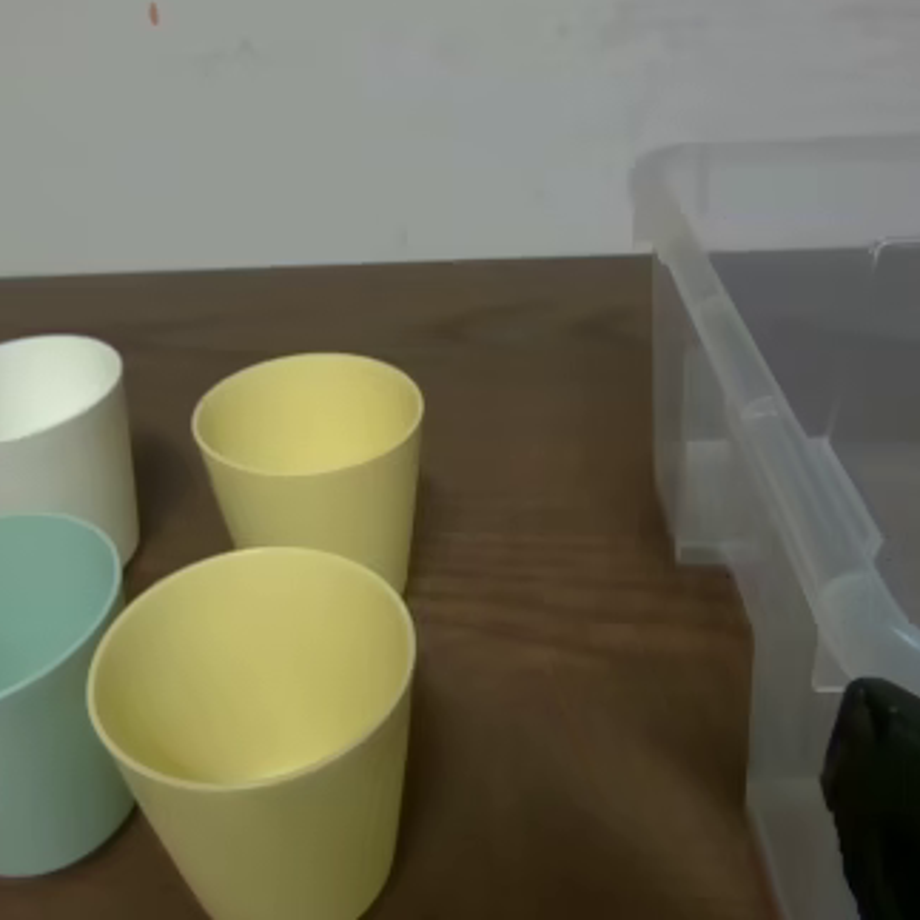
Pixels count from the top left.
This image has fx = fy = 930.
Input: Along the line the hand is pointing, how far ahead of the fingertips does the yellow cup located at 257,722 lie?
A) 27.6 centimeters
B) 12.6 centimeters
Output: B
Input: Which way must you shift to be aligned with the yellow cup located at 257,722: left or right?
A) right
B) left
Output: B
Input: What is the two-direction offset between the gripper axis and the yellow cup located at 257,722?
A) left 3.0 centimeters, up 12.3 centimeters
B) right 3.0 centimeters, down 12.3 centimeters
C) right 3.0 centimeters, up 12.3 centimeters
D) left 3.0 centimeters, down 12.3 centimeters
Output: D
